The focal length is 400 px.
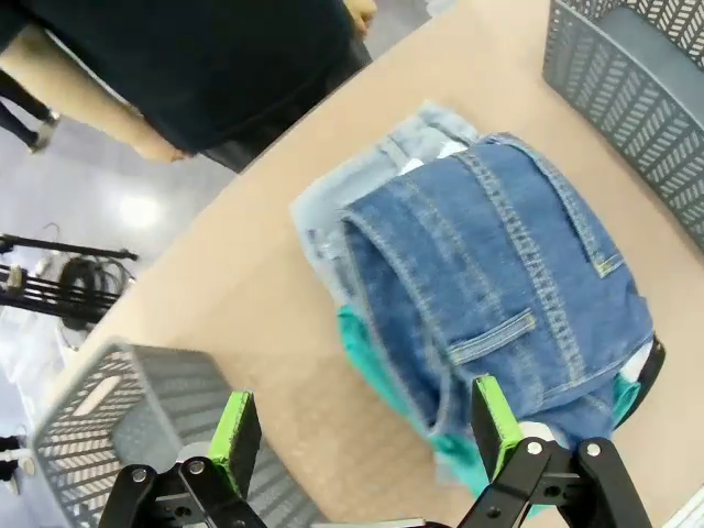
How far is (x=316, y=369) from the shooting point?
0.365 m

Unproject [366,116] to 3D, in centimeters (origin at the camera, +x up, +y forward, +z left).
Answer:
(15.7, 39.9, -1.7)

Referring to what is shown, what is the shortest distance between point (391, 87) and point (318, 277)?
21.7cm

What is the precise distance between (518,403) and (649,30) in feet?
1.554

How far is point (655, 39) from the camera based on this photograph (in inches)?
12.67

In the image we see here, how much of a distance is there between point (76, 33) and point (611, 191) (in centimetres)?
58.6

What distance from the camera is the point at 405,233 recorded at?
0.770 feet

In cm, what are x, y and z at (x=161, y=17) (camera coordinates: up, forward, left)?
(27.3, 34.2, 20.8)

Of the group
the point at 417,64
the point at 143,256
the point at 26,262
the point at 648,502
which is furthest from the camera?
the point at 26,262

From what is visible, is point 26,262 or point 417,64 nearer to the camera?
point 417,64

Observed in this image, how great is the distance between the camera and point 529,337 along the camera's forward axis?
229 mm

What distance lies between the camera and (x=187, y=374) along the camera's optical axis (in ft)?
1.080

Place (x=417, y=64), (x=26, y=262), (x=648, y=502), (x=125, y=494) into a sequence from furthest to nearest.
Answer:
(x=26, y=262)
(x=417, y=64)
(x=648, y=502)
(x=125, y=494)

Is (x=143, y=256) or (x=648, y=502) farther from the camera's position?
(x=143, y=256)

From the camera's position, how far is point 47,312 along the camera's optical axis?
1.133m

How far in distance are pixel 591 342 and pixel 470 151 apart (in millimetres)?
150

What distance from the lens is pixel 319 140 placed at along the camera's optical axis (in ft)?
1.337

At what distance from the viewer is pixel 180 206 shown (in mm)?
1552

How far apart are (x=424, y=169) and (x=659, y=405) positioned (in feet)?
1.023

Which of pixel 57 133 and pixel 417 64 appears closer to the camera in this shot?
pixel 417 64

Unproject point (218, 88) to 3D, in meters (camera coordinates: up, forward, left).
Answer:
(0.233, 0.470, 0.174)

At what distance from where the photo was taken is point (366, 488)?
13.12 inches

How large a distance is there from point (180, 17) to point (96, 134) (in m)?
1.966
